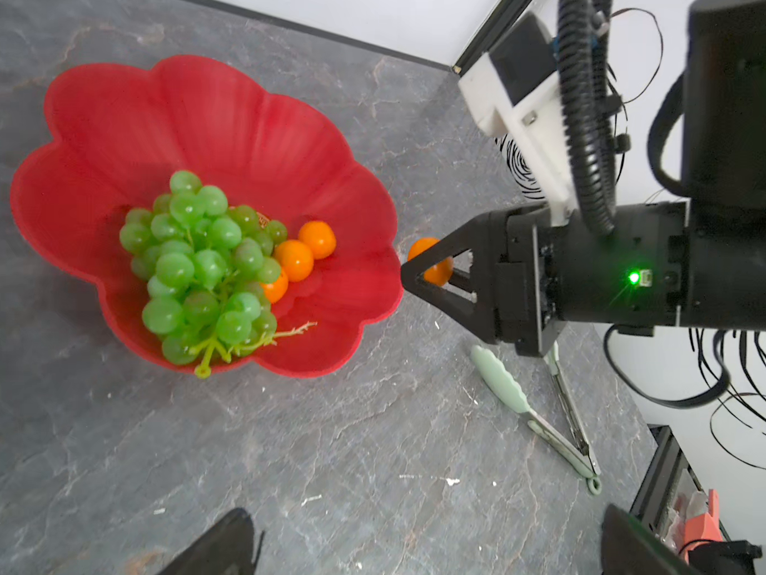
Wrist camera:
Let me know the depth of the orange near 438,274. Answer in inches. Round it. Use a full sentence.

The camera depth at the orange near 438,274 is 10 inches.

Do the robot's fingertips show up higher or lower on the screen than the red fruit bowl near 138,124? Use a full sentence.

The robot's fingertips are lower in the image.

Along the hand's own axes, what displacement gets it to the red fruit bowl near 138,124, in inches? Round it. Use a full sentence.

To land the fingertips on the red fruit bowl near 138,124, translate the gripper 8 inches left, 3 inches up and 9 inches forward.

